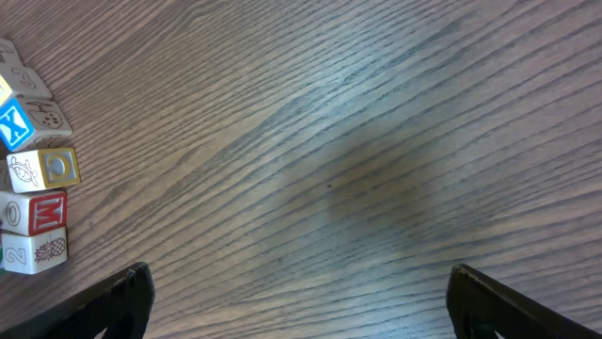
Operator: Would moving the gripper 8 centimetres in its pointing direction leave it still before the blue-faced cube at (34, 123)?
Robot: Yes
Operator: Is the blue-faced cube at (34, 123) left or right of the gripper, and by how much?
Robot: For the blue-faced cube at (34, 123): 19.4 centimetres left.
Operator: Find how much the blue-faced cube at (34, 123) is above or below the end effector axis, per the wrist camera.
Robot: 0.9 centimetres up.
